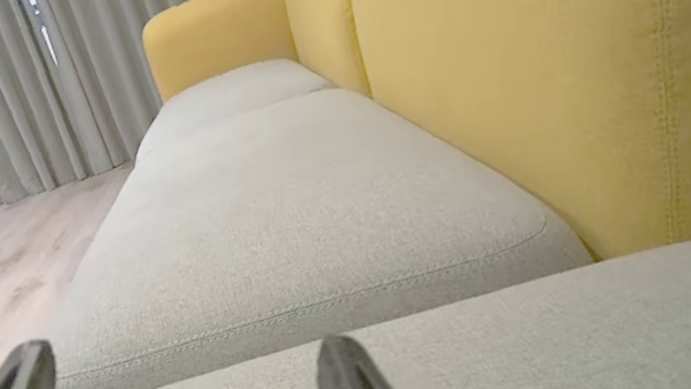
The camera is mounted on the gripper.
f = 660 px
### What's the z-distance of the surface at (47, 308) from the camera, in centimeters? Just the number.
174.6

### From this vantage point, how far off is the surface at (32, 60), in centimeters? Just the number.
344.0

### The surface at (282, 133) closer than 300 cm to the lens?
yep

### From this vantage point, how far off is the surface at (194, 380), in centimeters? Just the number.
46.0

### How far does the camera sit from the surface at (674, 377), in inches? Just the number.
13.2

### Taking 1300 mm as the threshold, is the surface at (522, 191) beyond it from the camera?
nope

